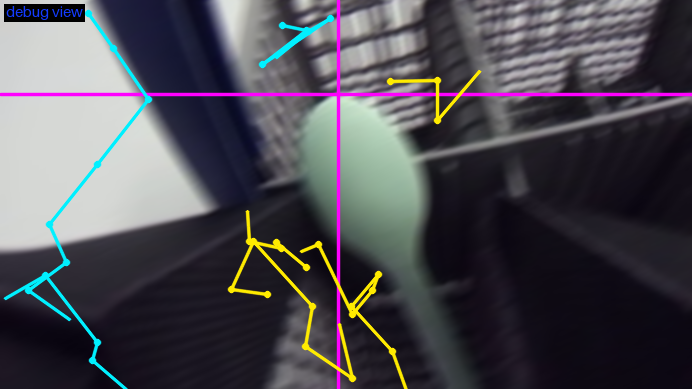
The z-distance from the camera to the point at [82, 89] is 44 centimeters.
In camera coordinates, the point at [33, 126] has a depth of 43 centimeters.
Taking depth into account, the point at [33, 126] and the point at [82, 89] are 6 centimeters apart.
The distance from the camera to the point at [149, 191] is 38 centimeters.
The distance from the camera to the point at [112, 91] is 43 centimeters.
